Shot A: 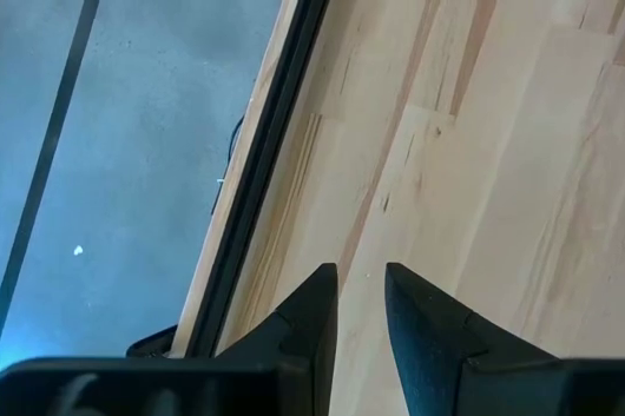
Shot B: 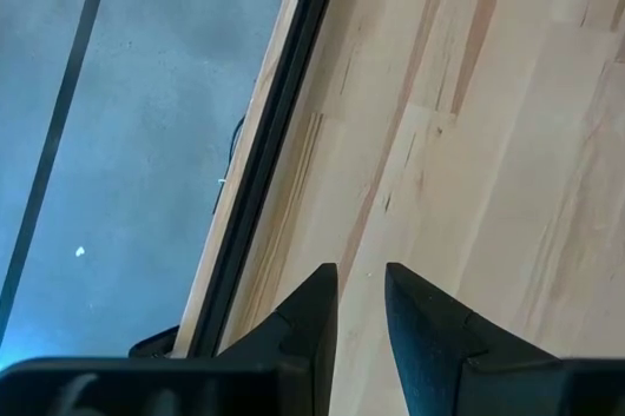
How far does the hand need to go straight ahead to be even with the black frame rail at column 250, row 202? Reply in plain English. About 9 inches along the axis.
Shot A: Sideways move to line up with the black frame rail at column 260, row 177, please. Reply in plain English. 3 inches to the left to line up with the black frame rail at column 260, row 177.
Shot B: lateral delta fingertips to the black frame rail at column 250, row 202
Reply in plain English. Best guess: 3 inches to the left.
